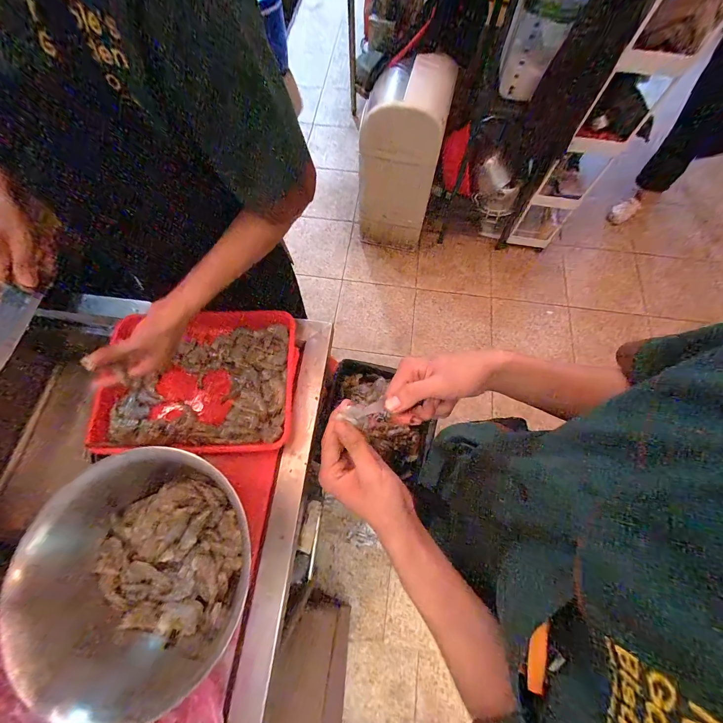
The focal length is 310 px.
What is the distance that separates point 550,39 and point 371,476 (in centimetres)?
144.9

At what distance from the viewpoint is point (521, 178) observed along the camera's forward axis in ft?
4.739

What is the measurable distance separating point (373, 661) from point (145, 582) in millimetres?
1193

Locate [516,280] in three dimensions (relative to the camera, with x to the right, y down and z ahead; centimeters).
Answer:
(85.8, -45.0, 173.7)

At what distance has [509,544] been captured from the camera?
0.366 meters

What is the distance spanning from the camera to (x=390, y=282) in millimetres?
1723

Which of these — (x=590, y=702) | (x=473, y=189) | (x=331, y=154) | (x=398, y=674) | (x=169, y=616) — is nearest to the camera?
(x=590, y=702)

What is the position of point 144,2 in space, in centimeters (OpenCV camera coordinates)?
(-21.1, -35.0, 30.5)

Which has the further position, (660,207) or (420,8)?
(660,207)

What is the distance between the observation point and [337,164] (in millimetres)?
2096

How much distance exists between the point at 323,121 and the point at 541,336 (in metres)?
1.933

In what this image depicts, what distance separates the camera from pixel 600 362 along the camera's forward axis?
62.70 inches

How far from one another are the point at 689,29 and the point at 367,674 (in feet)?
7.685

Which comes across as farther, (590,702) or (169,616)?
(169,616)

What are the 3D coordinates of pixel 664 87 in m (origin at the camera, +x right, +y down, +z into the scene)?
(1.024, -0.927, 1.060)

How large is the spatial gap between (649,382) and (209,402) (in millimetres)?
661

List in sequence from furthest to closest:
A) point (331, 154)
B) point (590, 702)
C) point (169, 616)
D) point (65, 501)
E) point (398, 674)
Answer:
1. point (331, 154)
2. point (398, 674)
3. point (169, 616)
4. point (65, 501)
5. point (590, 702)

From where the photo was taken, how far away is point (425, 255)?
5.906 feet

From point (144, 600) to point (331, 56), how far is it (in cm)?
283.8

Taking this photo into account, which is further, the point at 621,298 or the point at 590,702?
the point at 621,298

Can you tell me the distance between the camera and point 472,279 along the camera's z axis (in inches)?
69.19

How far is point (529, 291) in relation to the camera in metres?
1.708

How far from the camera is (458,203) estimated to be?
5.269 ft
